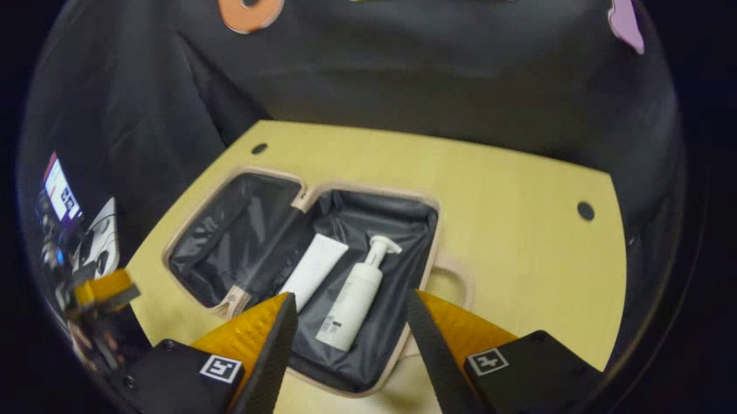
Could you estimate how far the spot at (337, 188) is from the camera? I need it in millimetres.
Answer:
441
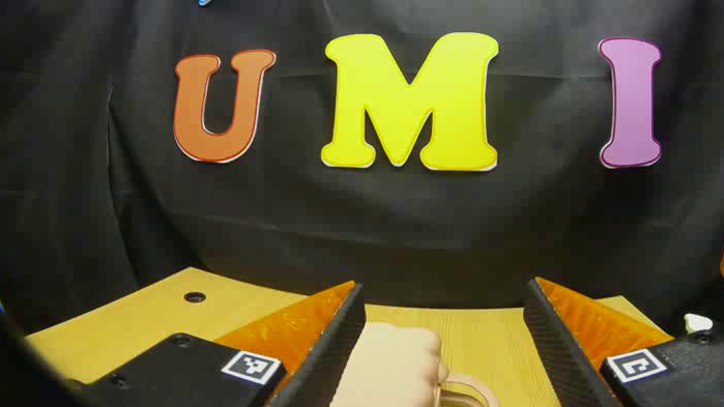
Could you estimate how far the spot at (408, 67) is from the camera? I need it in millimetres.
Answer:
587
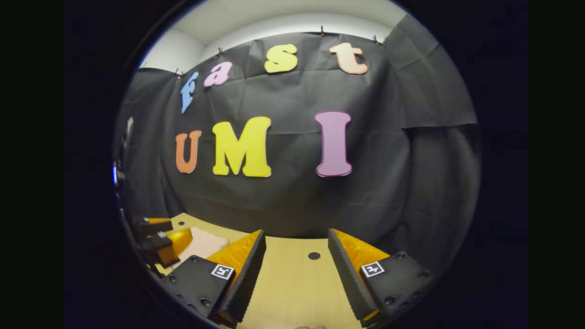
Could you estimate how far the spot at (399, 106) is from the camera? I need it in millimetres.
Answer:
644
